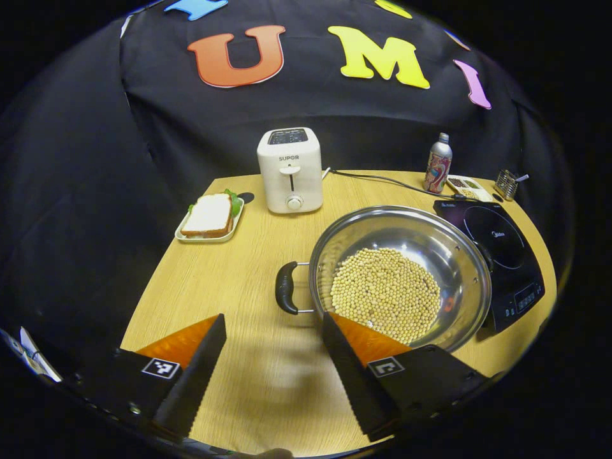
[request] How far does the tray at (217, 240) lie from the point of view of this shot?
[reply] Approx. 346 mm.
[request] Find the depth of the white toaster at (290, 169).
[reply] Approx. 340 mm.
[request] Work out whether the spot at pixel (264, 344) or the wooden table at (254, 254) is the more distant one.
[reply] The wooden table at (254, 254).
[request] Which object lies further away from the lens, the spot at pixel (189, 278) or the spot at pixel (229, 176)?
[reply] The spot at pixel (229, 176).
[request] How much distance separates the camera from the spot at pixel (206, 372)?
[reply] Approx. 76 mm.
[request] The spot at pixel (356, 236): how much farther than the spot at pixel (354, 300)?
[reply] Approx. 45 mm.
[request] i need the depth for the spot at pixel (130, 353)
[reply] Approx. 51 mm.
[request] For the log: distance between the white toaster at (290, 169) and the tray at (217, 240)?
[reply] Approx. 195 mm.
